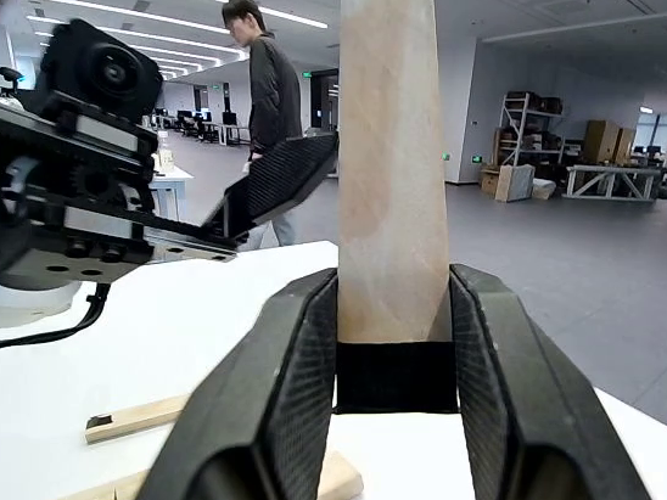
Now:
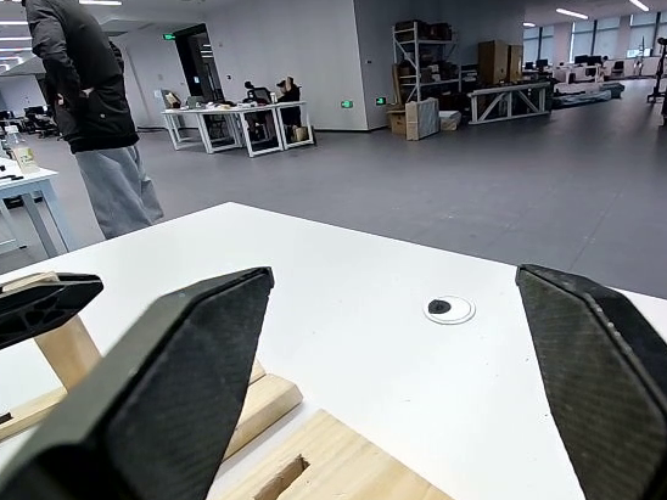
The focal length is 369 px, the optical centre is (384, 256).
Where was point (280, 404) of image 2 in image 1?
[343, 490]
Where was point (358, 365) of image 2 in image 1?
[423, 466]
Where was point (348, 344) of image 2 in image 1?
[415, 437]
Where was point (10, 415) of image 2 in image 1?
[111, 418]
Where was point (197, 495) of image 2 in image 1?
on the gripper
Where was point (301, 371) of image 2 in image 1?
[365, 454]
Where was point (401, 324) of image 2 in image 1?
hidden
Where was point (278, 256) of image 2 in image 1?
hidden
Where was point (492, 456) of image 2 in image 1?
out of view
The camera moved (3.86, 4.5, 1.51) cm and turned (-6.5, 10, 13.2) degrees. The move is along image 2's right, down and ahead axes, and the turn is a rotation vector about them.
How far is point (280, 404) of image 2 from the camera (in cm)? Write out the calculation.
Match in image 1: (343, 490)
Lens distortion: small
Without the rotation = (343, 490) rotated by (6.5, -10, -13.2) degrees = (330, 450)
Disparity in x = 330 - 280 = 50 px
Pixels from centre = 330 - 384 = -54 px
Depth = (focal length × move right - pixels from centre × move ahead) / disparity = (369 × 3.86 - (-54) × 1.51) / 50 = (1424.34 - (-81.54)) / 50 = 1505.88 / 50 = 30.1 cm
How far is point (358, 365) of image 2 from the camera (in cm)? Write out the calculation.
Match in image 1: (423, 466)
Lens distortion: small
Without the rotation = (423, 466) rotated by (6.5, -10, -13.2) degrees = (398, 406)
Disparity in y = 406 - 365 = 41 px
Pixels from centre = 406 - 256 = 150 px
Depth = (focal length × move down - pixels from centre × move ahead) / disparity = (369 × 4.5 - 150 × 1.51) / 41 = (1660.5 - 226.5) / 41 = 1434 / 41 = 35.0 cm
